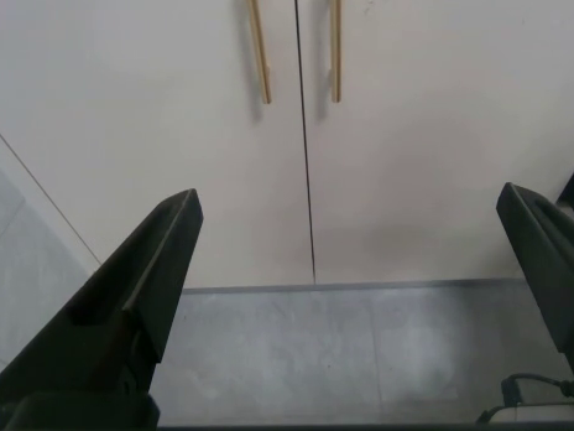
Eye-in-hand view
Q: In this picture, how far from the camera is point x=77, y=41?
A: approx. 429 mm
Q: distance camera the cabinet doors at x=422, y=115
A: approx. 495 mm
Q: Which lies at the greater depth: point x=17, y=103 or point x=3, y=242?
A: point x=3, y=242
Q: Which has the larger depth value, point x=457, y=344 or point x=155, y=120?
A: point x=457, y=344
